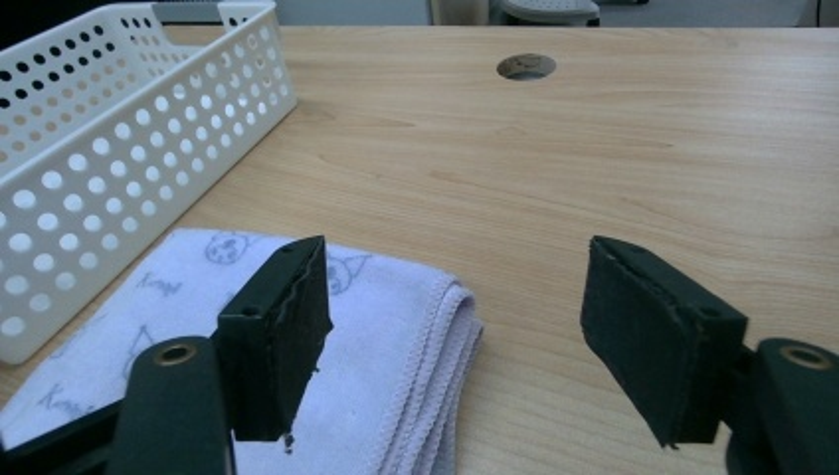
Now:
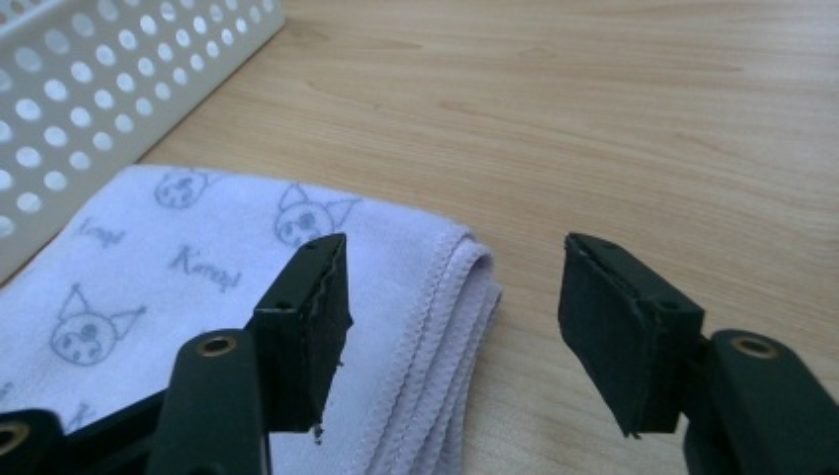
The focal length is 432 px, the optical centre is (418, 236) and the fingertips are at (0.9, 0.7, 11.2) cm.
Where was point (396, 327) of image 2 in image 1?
[402, 352]
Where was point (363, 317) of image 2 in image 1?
[376, 346]
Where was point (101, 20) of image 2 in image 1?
[156, 111]
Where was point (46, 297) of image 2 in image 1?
[119, 337]
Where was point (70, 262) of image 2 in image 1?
[137, 308]
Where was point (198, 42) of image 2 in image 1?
[228, 124]
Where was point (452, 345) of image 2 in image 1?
[445, 366]
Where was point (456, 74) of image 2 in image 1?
[443, 148]
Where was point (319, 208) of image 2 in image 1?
[339, 263]
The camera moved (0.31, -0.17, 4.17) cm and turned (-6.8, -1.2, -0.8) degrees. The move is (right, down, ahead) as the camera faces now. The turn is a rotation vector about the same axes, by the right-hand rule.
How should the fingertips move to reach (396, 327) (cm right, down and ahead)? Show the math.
Same point in image 1: (402, 352)
Lens distortion: small
With the camera's turn undone = (402, 352) rotated by (6.8, 1.2, 0.8) degrees = (410, 298)
Shift in y = 298 − 327 = -29 px
Pixels from centre = 298 − 236 = 62 px
Depth = (focal length × move down − pixels from centre × move ahead) ÷ shift = (432 × (-0.17) − 62 × 4.17) ÷ (-29) = (-73.44 − 258.54) ÷ (-29) = -331.98 ÷ (-29) = 11.4 cm
Right of the camera = (x − centre x) × depth ÷ focal length = (396 − 418) × 11.4 ÷ 432 = -0.6 cm
Down from the camera = (y − centre y) × depth ÷ focal length = (327 − 236) × 11.4 ÷ 432 = 2.4 cm
From the fingertips = (right, down, depth) − fingertips = (-0.6, 2.4, 11.4) − (0.9, 0.7, 11.2) = (-1.5, 1.7, 0.2) cm
Would the fingertips close on that exact spot? maybe
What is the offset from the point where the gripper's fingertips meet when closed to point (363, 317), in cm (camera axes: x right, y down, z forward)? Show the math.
Same point in image 1: (376, 346)
Lens distortion: small
With the camera's turn undone = (376, 346) rotated by (6.8, 1.2, 0.8) degrees = (385, 292)
Shift in y = 292 − 317 = -25 px
Pixels from centre = 292 − 236 = 56 px
Depth = (focal length × move down − pixels from centre × move ahead) ÷ shift = (432 × (-0.17) − 56 × 4.17) ÷ (-25) = (-73.44 − 233.52) ÷ (-25) = -306.96 ÷ (-25) = 12.3 cm
Right of the camera = (x − centre x) × depth ÷ focal length = (363 − 418) × 12.3 ÷ 432 = -1.6 cm
Down from the camera = (y − centre y) × depth ÷ focal length = (317 − 236) × 12.3 ÷ 432 = 2.3 cm
From the fingertips = (right, down, depth) − fingertips = (-1.6, 2.3, 12.3) − (0.9, 0.7, 11.2) = (-2.5, 1.6, 1.1) cm
Would the fingertips close on that exact spot? no
